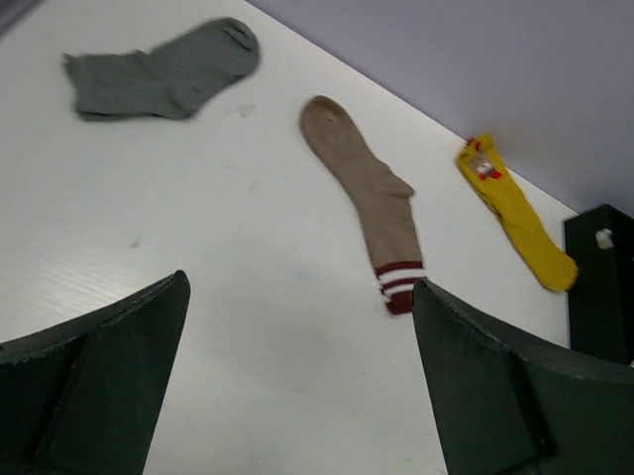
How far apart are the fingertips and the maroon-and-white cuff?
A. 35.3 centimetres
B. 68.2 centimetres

A.

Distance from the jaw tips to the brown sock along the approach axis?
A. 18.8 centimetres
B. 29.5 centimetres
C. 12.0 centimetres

B.

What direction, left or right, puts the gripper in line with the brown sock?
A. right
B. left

A.

